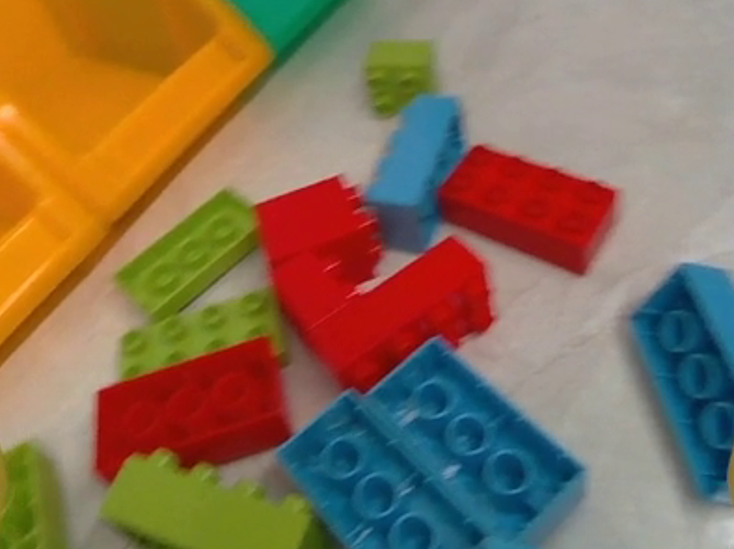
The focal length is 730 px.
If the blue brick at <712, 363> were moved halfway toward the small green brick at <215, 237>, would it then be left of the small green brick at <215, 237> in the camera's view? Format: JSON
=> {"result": "no"}
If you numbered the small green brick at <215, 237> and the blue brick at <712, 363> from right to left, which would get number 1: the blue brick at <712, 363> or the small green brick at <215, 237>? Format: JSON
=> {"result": "the blue brick"}
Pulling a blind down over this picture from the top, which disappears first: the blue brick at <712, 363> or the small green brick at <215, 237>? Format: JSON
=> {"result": "the small green brick"}
